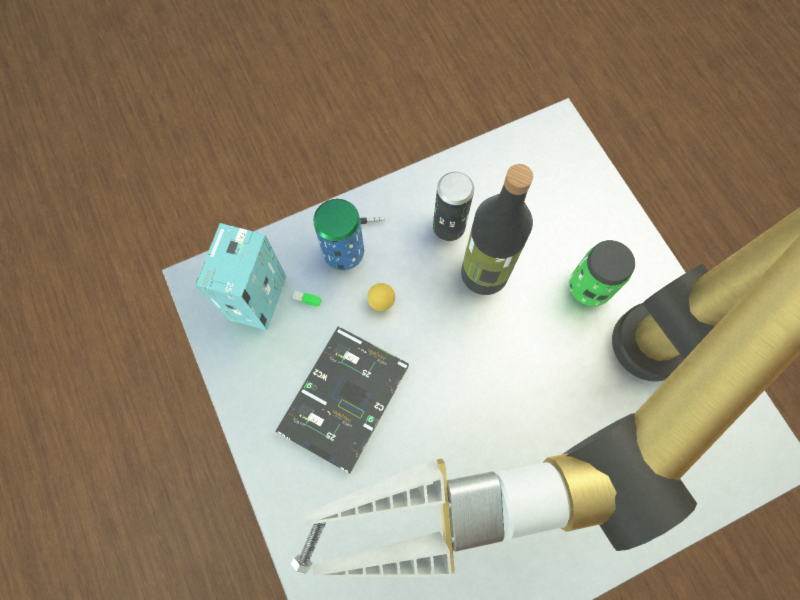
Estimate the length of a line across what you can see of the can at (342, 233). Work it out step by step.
Actual size ≈ 6.2 cm
Edge pixels: (318, 239), (361, 229)
Apparent size = √((361 − 318)² + (239 − 229)²) = 44 px
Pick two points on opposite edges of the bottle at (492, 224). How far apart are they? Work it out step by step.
Actual size ≈ 7.2 cm
Edge pixels: (474, 216), (526, 241)
Apparent size = √((526 − 474)² + (241 − 216)²) = 58 px
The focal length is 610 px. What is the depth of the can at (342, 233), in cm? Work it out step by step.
Depth = focal length × actual size ÷ apparent size = 610 × 6.2 ÷ 44 = 86.0 cm
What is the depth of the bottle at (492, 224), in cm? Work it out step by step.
Depth = focal length × actual size ÷ apparent size = 610 × 7.2 ÷ 58 = 75.7 cm
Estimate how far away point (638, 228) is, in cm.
99.3
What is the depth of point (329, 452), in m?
0.866
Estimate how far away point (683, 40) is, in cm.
206.8
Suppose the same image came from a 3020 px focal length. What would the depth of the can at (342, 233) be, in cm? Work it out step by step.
Depth = focal length × actual size ÷ apparent size = 3020 × 6.2 ÷ 44 = 425.5 cm
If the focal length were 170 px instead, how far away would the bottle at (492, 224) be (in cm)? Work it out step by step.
Depth = focal length × actual size ÷ apparent size = 170 × 7.2 ÷ 58 = 21.1 cm
